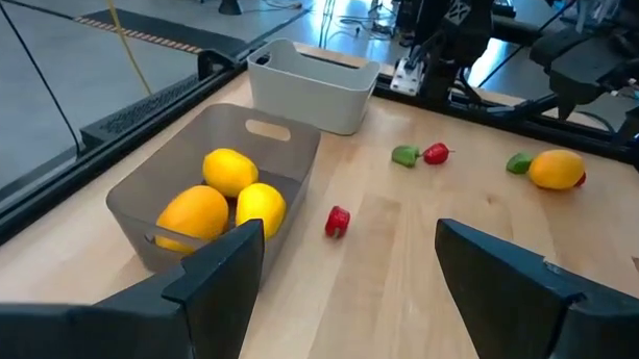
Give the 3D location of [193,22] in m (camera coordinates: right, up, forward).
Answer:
(-1.252, 1.561, 3.347)

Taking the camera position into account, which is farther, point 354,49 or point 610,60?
point 354,49

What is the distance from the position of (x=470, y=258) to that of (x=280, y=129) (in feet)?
1.205

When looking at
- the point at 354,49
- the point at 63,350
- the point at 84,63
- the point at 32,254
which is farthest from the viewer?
the point at 354,49

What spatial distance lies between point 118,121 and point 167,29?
2.670 m

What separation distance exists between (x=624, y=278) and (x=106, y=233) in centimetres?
56.5

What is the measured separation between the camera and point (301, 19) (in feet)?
12.457

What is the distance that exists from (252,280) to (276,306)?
228 millimetres

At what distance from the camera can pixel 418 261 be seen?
0.361m

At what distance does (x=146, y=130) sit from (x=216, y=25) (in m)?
3.334

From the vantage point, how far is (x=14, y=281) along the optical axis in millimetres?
288

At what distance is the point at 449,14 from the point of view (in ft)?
1.768

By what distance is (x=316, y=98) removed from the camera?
0.498m

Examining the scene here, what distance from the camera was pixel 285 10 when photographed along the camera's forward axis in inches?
156.27

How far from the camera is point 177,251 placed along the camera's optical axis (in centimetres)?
27.3

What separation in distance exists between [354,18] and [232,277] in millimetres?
4159

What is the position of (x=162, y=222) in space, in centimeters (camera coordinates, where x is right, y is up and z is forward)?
(-13.8, -3.7, 29.5)

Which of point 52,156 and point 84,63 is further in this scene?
point 84,63

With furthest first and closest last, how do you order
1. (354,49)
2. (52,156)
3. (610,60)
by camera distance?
(354,49)
(52,156)
(610,60)

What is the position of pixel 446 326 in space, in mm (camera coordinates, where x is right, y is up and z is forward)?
(117, -135, 308)

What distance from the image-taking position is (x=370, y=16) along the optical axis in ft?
12.515

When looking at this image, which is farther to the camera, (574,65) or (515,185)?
(515,185)

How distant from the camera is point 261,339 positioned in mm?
278
